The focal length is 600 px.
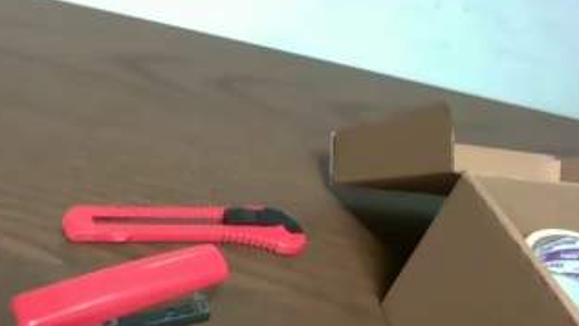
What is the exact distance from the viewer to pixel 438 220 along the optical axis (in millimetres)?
320

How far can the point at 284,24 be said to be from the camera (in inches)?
24.21

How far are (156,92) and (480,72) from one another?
35.8 cm

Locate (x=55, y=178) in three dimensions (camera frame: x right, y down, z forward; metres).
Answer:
(-0.145, 0.009, 0.354)

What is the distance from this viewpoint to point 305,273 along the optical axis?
36.1 cm

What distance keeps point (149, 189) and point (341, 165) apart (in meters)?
0.131

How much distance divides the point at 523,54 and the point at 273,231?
1.355ft

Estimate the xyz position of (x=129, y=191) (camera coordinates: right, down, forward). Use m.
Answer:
(-0.102, 0.018, 0.367)

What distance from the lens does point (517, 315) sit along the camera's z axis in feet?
0.868

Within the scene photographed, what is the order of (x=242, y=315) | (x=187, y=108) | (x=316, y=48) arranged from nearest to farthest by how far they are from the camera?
(x=242, y=315), (x=187, y=108), (x=316, y=48)

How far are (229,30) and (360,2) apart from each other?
0.128m

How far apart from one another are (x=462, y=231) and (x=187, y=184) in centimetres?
17.7

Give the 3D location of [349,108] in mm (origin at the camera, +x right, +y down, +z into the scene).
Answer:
(51, -48, 563)

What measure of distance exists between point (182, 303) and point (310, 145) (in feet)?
0.726

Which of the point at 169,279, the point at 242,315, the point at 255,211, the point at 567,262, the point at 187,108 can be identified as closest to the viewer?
the point at 169,279

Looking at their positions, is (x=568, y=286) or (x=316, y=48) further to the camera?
(x=316, y=48)

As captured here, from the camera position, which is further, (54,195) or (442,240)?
(54,195)

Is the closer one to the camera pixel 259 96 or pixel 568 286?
pixel 568 286

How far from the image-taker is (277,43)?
62.5 cm

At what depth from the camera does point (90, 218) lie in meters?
0.320

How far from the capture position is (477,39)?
0.648 metres

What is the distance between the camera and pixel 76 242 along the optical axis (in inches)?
12.44

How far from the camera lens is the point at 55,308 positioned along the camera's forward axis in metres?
0.240
